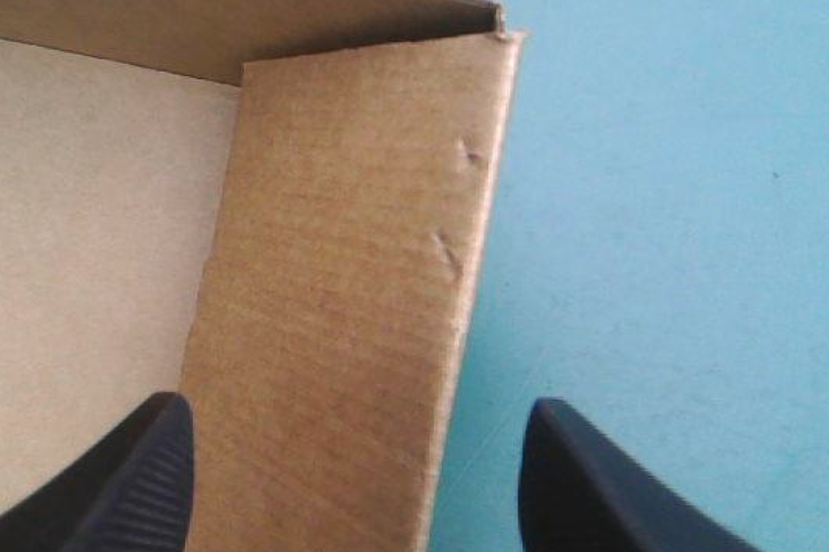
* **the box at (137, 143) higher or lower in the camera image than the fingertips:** higher
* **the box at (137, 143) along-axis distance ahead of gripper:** 16 cm
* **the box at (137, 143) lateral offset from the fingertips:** left 7 cm
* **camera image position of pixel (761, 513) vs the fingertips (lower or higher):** lower
